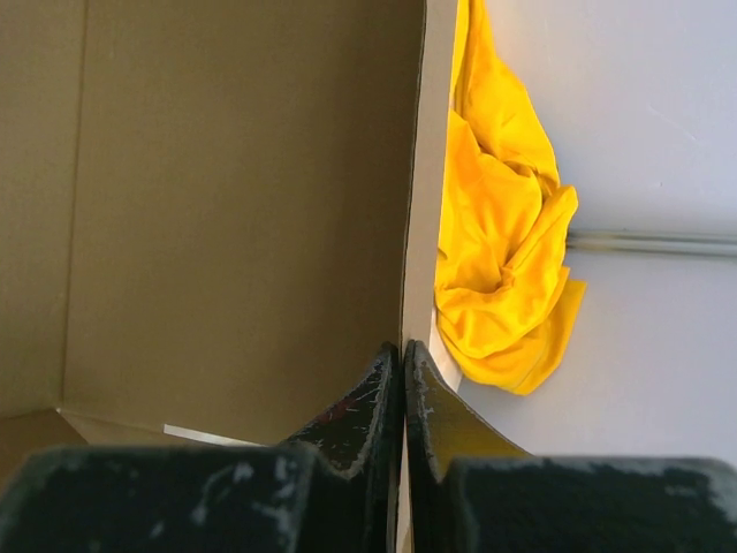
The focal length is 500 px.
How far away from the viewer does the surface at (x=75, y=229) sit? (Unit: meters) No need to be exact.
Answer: around 0.26 meters
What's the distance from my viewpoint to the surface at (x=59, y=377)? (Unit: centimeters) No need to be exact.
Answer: around 26 centimeters
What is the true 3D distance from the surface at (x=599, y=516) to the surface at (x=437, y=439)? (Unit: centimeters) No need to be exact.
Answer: around 5 centimeters
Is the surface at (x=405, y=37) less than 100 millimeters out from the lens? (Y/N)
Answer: N
